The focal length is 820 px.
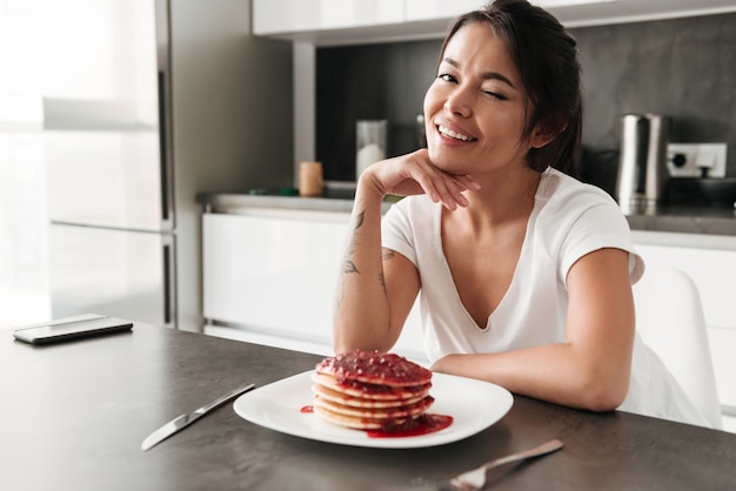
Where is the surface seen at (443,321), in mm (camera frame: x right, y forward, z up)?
(135, 1459, -135)

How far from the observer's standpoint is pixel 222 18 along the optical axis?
10.4 ft

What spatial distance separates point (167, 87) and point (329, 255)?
90 centimetres

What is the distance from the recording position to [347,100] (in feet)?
11.5

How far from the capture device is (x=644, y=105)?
2.78 m

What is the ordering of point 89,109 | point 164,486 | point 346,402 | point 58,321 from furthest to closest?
1. point 89,109
2. point 58,321
3. point 346,402
4. point 164,486

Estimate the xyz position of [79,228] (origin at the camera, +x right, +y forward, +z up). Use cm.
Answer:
(-118, 334, 7)

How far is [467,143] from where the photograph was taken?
1.40m

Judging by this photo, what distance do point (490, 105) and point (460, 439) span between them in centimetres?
73

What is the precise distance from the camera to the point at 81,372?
1073 mm

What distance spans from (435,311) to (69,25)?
8.03ft

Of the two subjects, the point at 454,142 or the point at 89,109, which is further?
the point at 89,109

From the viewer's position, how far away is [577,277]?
48.8 inches

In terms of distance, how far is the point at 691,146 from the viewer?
8.82 ft

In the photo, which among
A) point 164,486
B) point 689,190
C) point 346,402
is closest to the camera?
point 164,486

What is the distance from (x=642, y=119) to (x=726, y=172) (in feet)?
1.11

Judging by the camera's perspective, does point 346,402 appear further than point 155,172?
No

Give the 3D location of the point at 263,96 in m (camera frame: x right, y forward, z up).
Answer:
(-0.44, 3.43, 0.62)

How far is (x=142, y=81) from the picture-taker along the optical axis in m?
3.06

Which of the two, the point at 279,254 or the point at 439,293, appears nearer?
the point at 439,293

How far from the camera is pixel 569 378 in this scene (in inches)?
40.8

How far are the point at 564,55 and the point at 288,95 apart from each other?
7.46ft

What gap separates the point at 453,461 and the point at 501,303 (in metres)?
0.64
